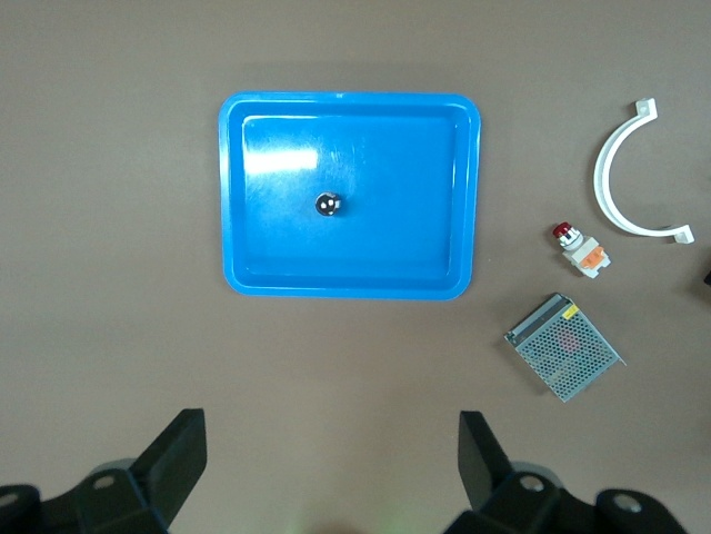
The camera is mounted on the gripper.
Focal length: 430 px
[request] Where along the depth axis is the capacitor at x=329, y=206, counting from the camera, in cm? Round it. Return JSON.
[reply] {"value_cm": 54}
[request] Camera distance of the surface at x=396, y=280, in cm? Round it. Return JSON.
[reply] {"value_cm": 60}
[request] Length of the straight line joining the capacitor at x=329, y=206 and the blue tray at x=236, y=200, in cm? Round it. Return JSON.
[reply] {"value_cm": 13}
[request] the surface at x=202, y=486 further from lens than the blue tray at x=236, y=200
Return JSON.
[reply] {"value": true}
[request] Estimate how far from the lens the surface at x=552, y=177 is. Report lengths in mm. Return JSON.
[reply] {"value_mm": 579}
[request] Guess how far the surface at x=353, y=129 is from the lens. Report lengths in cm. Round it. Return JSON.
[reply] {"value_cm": 57}
